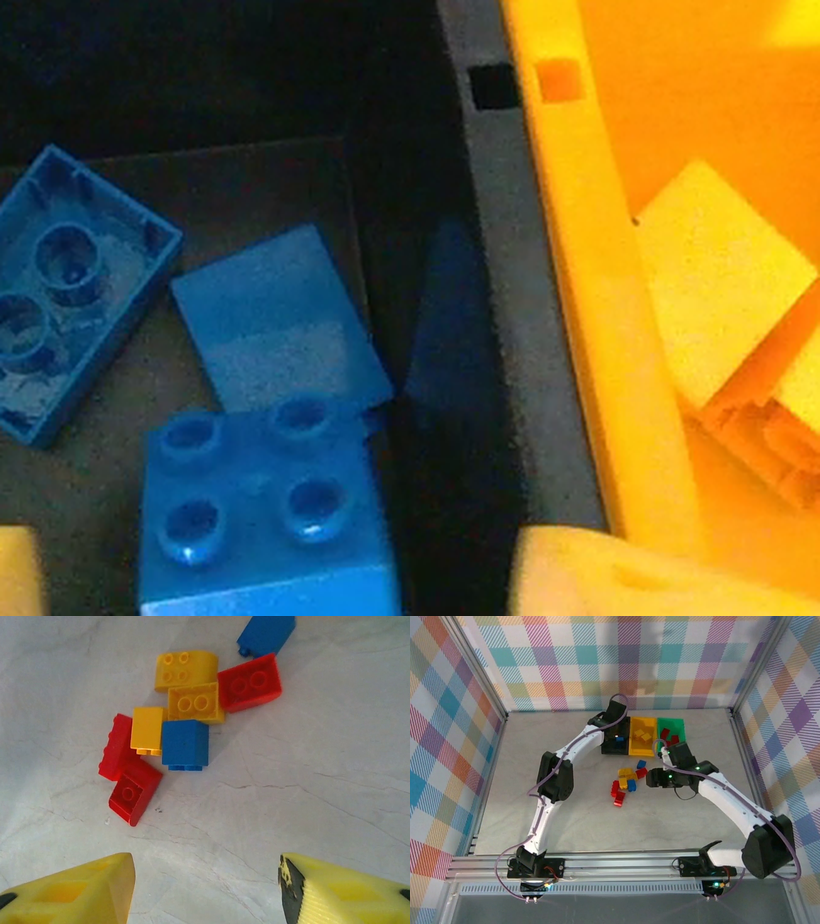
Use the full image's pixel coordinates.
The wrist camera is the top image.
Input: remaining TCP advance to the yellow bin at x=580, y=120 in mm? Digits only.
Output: 59
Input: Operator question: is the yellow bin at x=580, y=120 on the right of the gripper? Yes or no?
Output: yes
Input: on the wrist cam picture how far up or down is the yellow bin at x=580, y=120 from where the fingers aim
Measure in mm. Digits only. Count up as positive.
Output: +26
